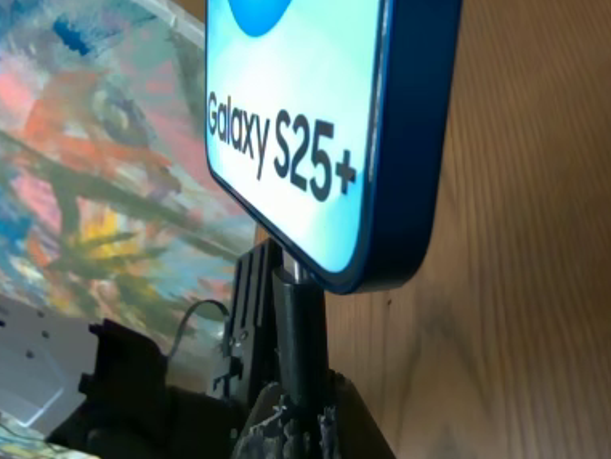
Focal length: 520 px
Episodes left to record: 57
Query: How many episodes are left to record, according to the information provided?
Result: 57 episodes
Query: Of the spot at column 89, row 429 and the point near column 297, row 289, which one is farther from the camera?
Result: the spot at column 89, row 429
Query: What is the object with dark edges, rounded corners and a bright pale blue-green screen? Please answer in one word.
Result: Smartphone
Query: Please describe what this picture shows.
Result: A dark-edged device with a brightly lit screen is seen close up beside a black gripper, with a wood-grain surface and a colourful paint-smeared surface behind them.
